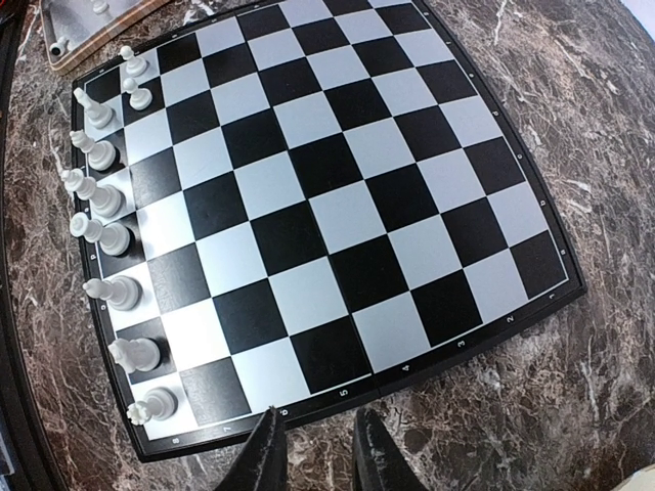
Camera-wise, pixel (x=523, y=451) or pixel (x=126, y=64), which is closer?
pixel (x=523, y=451)
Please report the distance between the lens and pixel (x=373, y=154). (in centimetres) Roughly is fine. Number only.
19
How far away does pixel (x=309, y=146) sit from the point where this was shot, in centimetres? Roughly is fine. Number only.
19
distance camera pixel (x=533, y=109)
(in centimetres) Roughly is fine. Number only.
21
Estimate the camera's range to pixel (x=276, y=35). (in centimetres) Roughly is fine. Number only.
21
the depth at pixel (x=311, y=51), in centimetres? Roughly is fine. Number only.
20
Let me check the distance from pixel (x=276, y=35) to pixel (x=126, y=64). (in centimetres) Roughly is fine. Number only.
11
